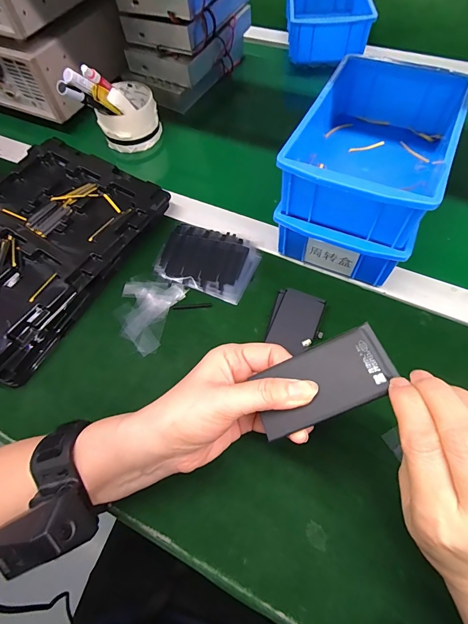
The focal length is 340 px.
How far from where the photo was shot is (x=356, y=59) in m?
0.364

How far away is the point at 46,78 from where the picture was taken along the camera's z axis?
0.457 metres

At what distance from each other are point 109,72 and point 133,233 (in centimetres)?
38.8

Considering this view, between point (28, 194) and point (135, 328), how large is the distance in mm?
259

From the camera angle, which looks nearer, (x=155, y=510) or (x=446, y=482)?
(x=446, y=482)

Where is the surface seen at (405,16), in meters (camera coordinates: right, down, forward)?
(0.338, -0.585, 0.670)

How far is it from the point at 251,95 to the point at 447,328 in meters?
0.537

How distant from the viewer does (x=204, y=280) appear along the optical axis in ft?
1.232

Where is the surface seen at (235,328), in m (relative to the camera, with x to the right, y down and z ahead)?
(0.002, 0.017, 0.355)

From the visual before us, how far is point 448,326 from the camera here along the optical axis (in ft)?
1.133

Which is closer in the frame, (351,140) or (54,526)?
(54,526)

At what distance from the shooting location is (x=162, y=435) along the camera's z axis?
21.2cm

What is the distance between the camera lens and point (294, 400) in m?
0.206

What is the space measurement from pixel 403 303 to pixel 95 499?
33.4cm

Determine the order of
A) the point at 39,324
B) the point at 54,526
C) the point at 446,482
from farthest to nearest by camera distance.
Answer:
the point at 39,324, the point at 54,526, the point at 446,482

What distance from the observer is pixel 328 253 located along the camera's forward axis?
354 mm

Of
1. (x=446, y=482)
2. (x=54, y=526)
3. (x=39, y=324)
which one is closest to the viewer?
(x=446, y=482)

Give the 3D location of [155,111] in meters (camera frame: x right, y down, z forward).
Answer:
(-0.112, -0.288, 0.485)

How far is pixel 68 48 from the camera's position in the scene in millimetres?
489

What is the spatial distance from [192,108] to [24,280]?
0.398 metres

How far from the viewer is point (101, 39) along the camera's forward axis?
1.778 feet

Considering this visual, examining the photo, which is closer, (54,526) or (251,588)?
(54,526)

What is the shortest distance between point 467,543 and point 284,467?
5.95 inches
